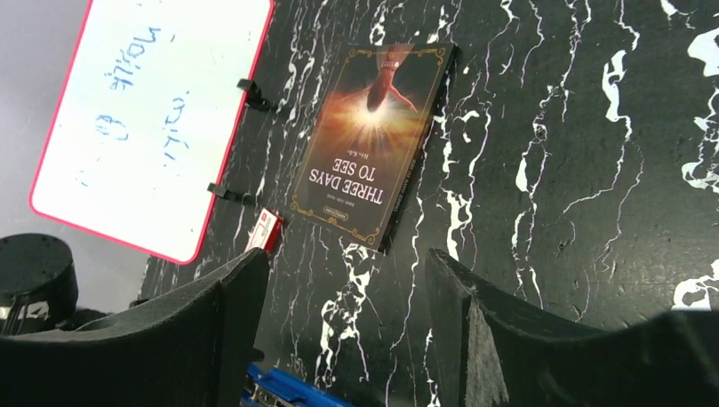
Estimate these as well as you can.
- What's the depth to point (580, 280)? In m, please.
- Point (580, 280) sits about 0.242 m away.
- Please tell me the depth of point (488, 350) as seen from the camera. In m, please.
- Depth: 0.074 m.
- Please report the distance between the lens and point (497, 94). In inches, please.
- 12.7 in or so.
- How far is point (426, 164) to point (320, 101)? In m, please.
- 0.209 m or so.
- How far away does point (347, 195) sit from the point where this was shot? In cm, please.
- Its depth is about 40.3 cm.
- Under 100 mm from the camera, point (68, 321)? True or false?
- False
